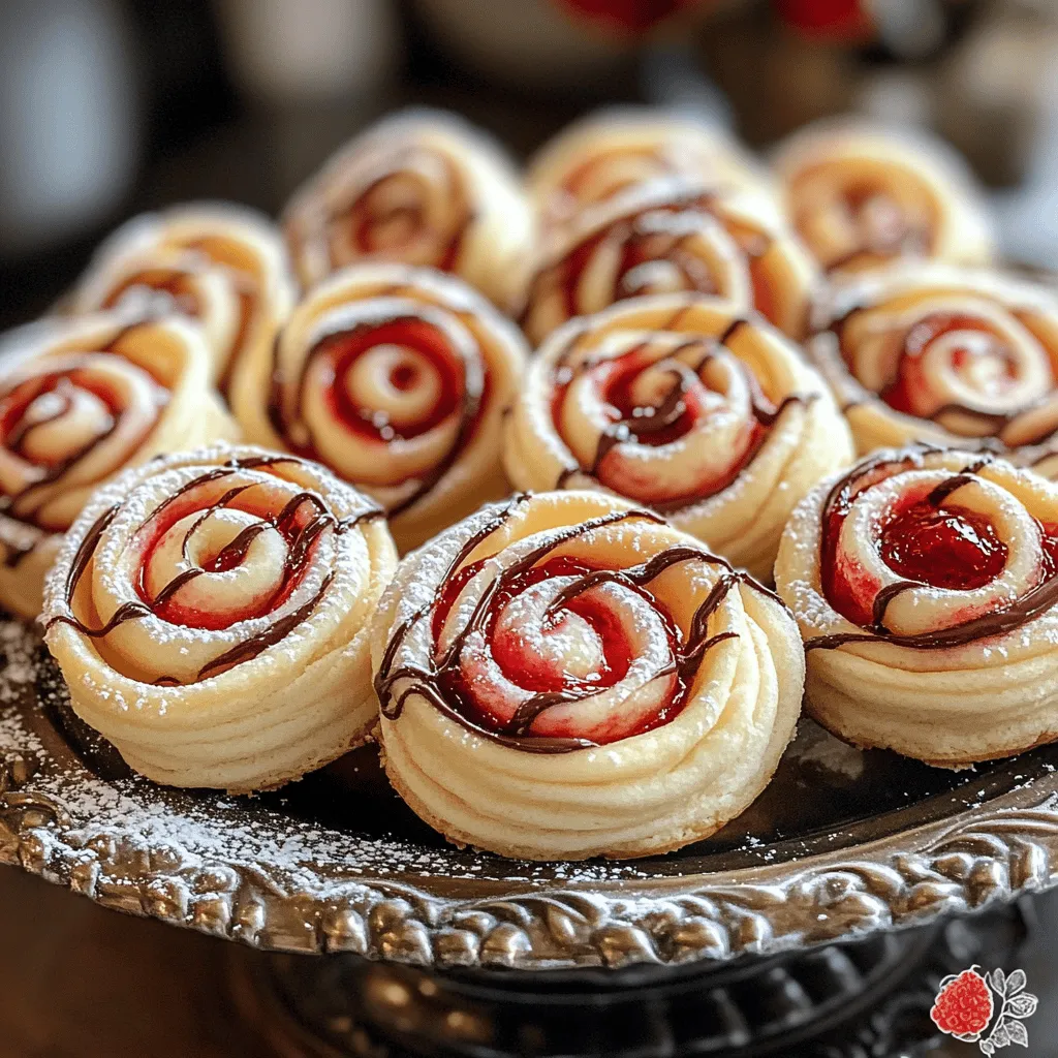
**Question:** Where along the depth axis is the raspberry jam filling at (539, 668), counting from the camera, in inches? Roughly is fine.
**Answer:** 11in or so.

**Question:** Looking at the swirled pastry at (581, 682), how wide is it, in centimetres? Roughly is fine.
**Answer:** Around 6cm across.

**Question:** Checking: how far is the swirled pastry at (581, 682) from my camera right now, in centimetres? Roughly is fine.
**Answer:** It's about 29cm away.

